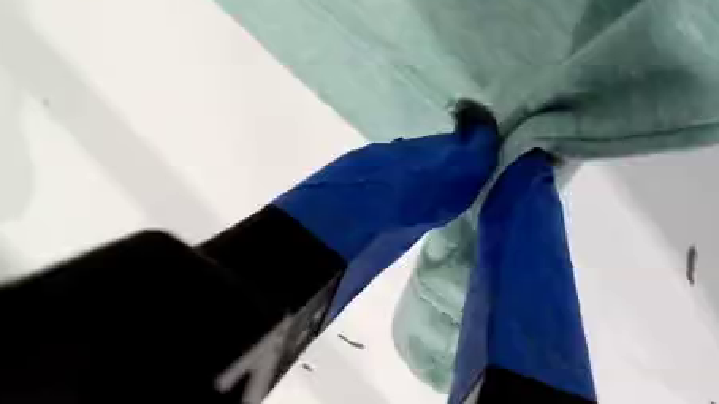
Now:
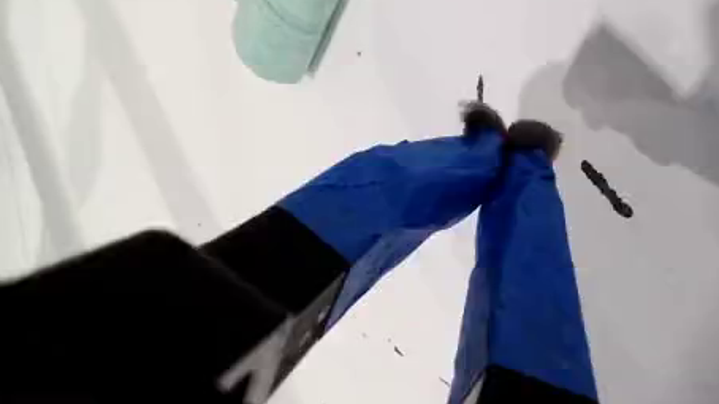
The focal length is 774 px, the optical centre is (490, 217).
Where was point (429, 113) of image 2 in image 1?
[608, 214]
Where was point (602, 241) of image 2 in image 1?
out of view
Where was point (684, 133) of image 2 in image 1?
out of view
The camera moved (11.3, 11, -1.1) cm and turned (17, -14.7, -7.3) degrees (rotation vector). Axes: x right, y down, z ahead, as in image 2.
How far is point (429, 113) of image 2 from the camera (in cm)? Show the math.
Match in image 1: (608, 214)
Lens distortion: small
Corrected for the turn = (608, 214) rotated by (-17, 14.7, 7.3) degrees = (821, 492)
Shift in x = 821 − 429 = 392 px
Pixels from centre = 821 − 490 = 331 px
Depth = (focal length × move right − pixels from centre × move ahead) / shift = (774 × 11.3 − 331 × (-1.1)) / 392 = (8746.2 − (-364.1)) / 392 = 9110.3 / 392 = 23.2 cm
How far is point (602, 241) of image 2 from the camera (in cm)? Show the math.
Match in image 1: out of view, so can't triangulate
Estimated depth ≈ 19.9 cm
